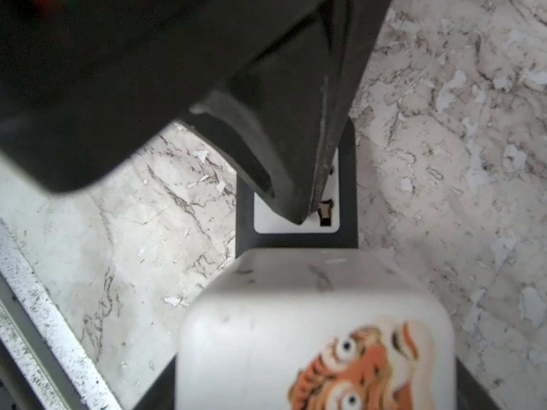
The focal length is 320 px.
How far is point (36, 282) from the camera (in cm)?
17.8
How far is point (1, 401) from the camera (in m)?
0.162
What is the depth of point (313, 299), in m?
0.062
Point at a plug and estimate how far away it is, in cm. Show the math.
Location: (312, 357)
Endpoints: (178, 352), (454, 352)
Size in the image = 454 - 178 = 276 px
Physical size ≈ 5.4 cm
Depth = focal length × physical size / size in the image = 320 × 5.4 / 276 = 6.3 cm
